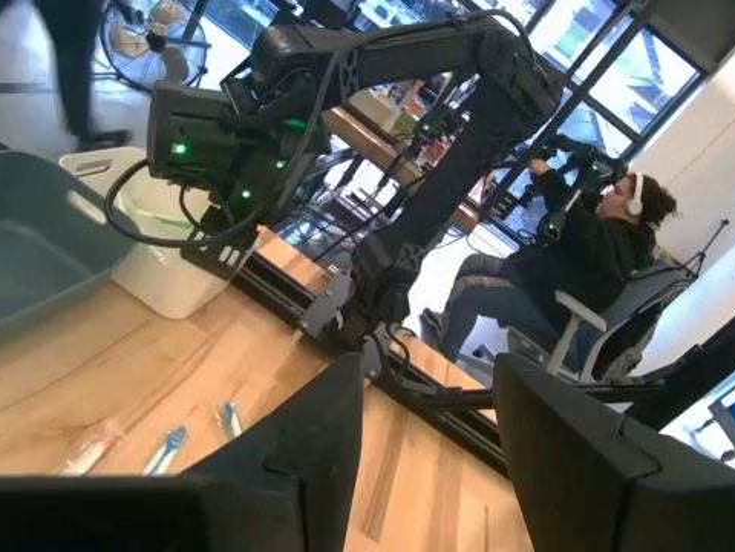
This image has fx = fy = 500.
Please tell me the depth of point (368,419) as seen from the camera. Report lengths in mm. Roughly 604 mm
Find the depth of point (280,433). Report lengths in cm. Roughly 6.8 cm
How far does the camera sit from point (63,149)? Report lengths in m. Roughly 2.124 m
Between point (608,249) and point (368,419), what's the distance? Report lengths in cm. Roughly 160.8 cm
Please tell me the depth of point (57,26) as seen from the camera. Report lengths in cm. Roughly 299.2 cm
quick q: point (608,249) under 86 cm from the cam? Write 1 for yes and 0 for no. 0
